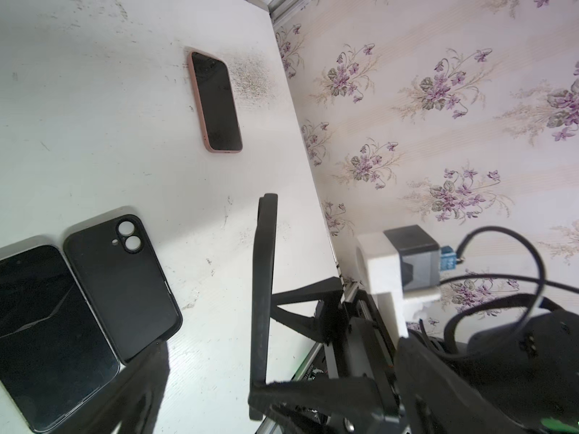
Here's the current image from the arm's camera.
Q: How far is the point at (111, 99) to the point at (238, 199)?
A. 21.3 cm
B. 42.6 cm
A: A
Q: checking depth order, the point at (44, 19) or the point at (505, 397) nearer the camera?
A. the point at (44, 19)
B. the point at (505, 397)
A: B
Q: Which one is farther, camera-wise: the point at (238, 199) or the point at (49, 220)?
A. the point at (49, 220)
B. the point at (238, 199)
A: B
Q: Is it more than 50 cm from the camera to the point at (66, 255)?
A. Yes
B. No
A: B
Q: dist the point at (66, 255) to the point at (505, 397)?
A. 37.5 cm
B. 65.4 cm
A: A
Q: In this photo, does the point at (129, 174) lie less than 20 cm from the point the shot was taken from?
A. Yes
B. No
A: B
Q: Guess how far the point at (111, 99) is from the lens.
A. 116.8 cm
B. 46.0 cm
C. 28.9 cm
D. 73.3 cm
A: C
